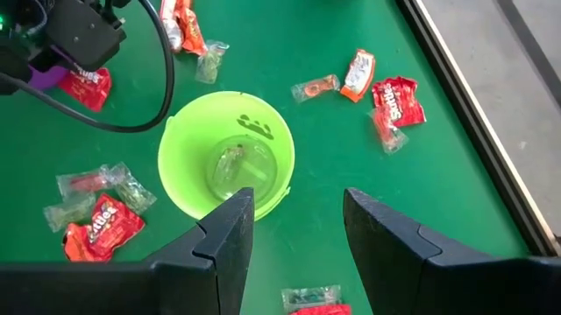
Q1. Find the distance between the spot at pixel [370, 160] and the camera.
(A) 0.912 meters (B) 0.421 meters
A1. B

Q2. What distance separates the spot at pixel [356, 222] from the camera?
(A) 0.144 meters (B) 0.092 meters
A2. B

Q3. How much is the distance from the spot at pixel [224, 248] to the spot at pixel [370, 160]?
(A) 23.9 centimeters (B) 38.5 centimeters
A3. B

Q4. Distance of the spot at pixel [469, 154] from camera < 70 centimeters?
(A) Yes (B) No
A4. A

